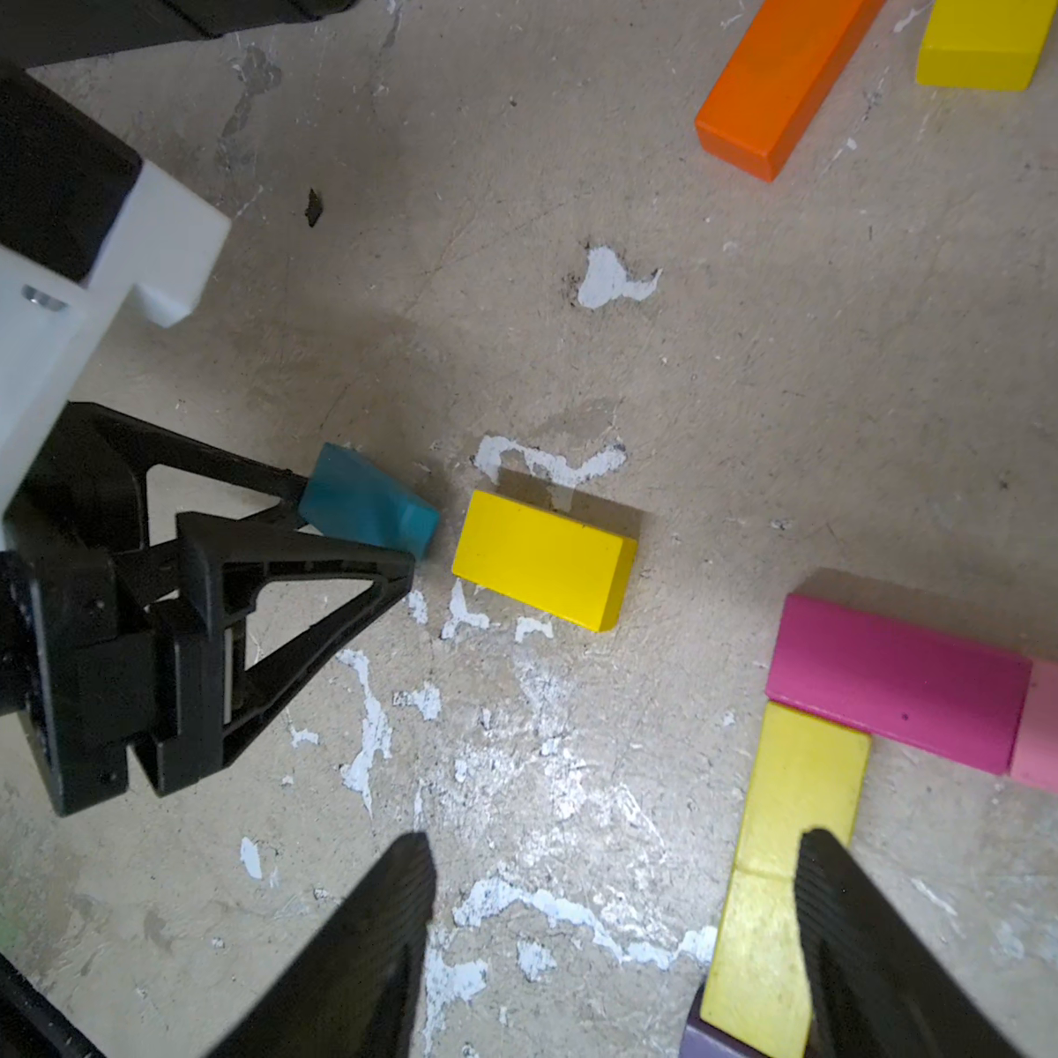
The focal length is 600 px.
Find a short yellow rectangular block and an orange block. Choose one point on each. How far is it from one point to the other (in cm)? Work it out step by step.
Short yellow rectangular block: pixel (808, 765), depth: about 16.6 cm
Orange block: pixel (802, 38), depth: about 17.8 cm
Offset in the image plane: about 19.8 cm
Depth offset = 17.8 - 16.6 = 1.2 cm
Total distance = sqrt(offset in the image plane^2 + depth offset^2) = sqrt(19.8^2 + 1.2^2) = 19.8 cm
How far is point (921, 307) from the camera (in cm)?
17.5
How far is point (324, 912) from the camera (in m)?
0.246
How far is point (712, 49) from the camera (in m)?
0.204
